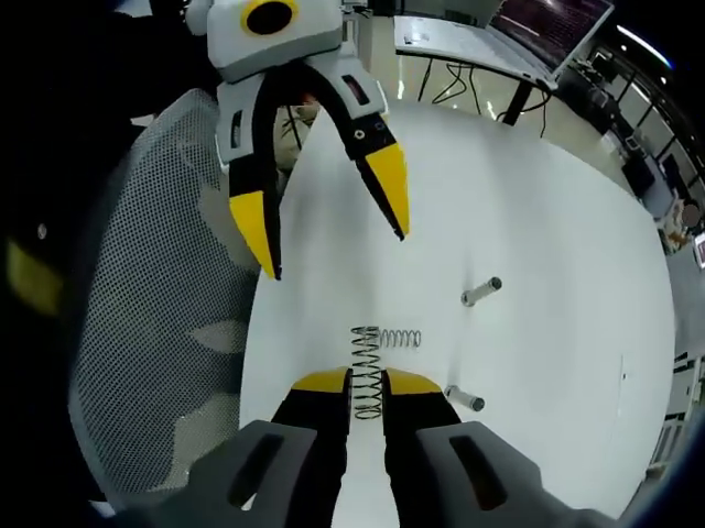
**Question:** Distance of the surface at (166, 337) from camera < 10 cm?
Options: Yes | No
**Answer:** No

**Question:** Along the viewing direction, how far away is the surface at (542, 274)?
Options: 5.1 cm | 8.5 cm | 23.3 cm | 14.0 cm
**Answer:** 23.3 cm

**Question:** Work out how far the surface at (463, 208) is from the camera's viewpoint.
Options: 37.7 cm | 26.4 cm | 18.4 cm | 54.0 cm
**Answer:** 26.4 cm

**Question:** Range to the surface at (517, 176)?
Options: 14.3 cm | 28.9 cm
**Answer:** 28.9 cm

**Question:** For the surface at (362, 183) and the surface at (329, 345), which is farther from the camera?
Options: the surface at (362, 183) | the surface at (329, 345)
**Answer:** the surface at (362, 183)

**Question:** Determine the distance from the surface at (362, 183) to the surface at (517, 176).
Options: 220.8 cm | 106.7 cm | 51.6 cm | 24.9 cm
**Answer:** 24.9 cm

**Question:** Say the depth of the surface at (434, 260).
Options: 42.9 cm | 13.4 cm | 23.9 cm | 76.8 cm
**Answer:** 23.9 cm

